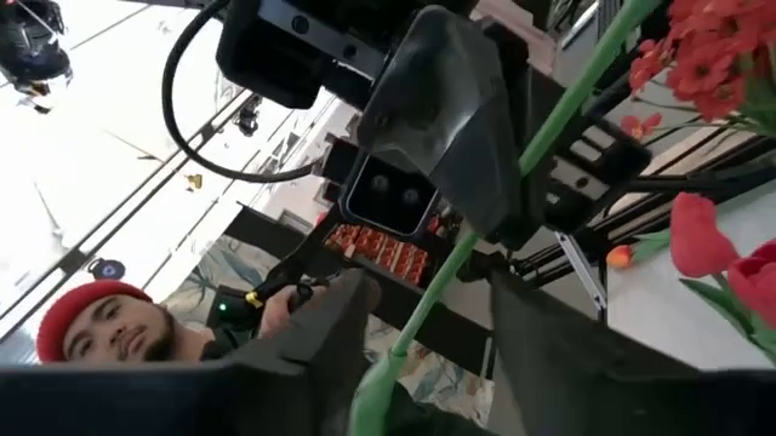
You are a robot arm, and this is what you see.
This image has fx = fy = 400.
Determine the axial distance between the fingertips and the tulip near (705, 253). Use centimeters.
9.1

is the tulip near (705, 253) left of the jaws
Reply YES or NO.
NO.

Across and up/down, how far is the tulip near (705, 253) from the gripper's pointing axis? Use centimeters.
15.3 right / 3.2 down

